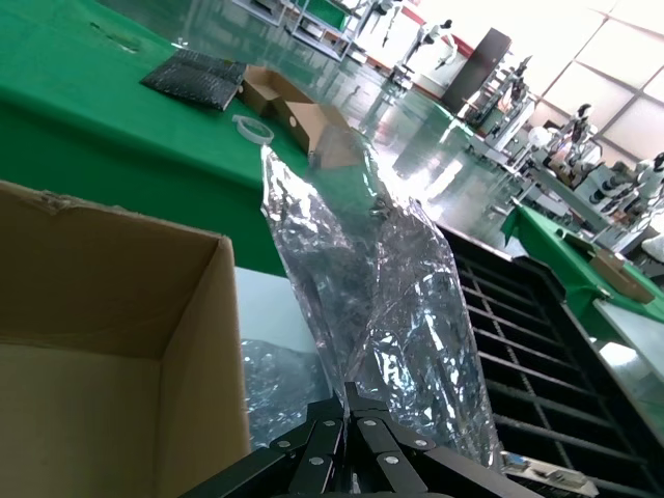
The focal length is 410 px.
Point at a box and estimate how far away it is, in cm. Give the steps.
Location: (607, 265)
Endpoints: (595, 253), (649, 301)
Apparent size = √((649 - 595)² + (301 - 253)²) = 72 px
Real size ≈ 30.5 cm
Distance = focal length · real size / apparent size = 410 · 30.5 / 72 = 173.7 cm
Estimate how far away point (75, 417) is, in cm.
30.9
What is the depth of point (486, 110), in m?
7.664
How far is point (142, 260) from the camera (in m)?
0.295
